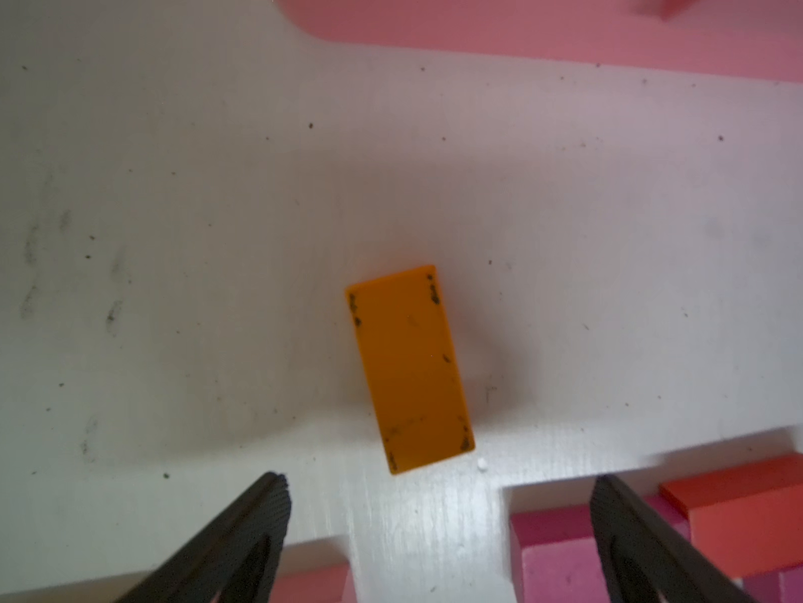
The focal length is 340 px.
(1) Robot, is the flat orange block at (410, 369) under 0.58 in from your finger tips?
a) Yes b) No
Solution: b
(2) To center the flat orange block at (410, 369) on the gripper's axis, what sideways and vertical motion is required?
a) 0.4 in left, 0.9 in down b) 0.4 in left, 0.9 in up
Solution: b
